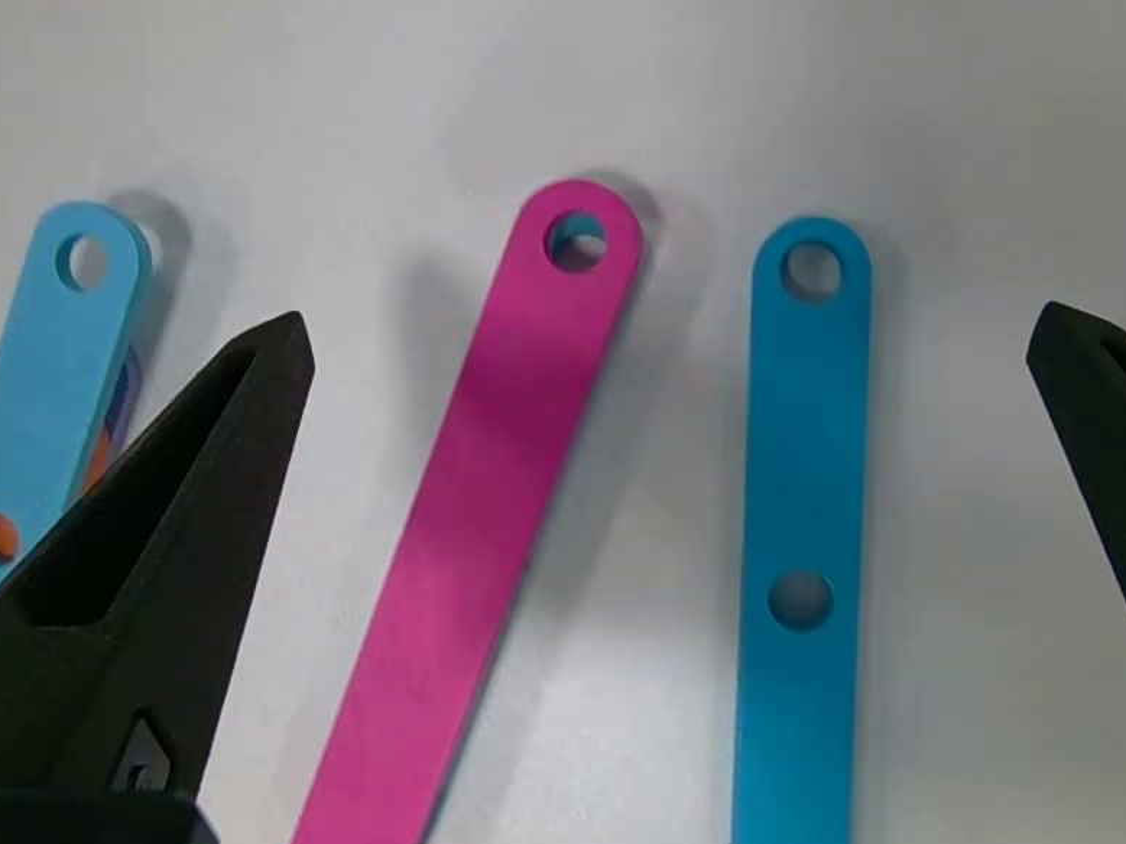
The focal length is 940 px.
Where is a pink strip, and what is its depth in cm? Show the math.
Location: (555, 308)
Opposite edges: (409, 516), (526, 559)
Span in pixels = sqrt((526 - 409)^2 + (559 - 516)^2) = 125 px
Real span ≈ 1.9 cm
Distance from the camera = focal length * real span / span in pixels = 940 * 1.9 / 125 = 14.3 cm
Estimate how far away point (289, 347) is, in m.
0.118
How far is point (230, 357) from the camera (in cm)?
11.2
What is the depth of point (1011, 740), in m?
0.147
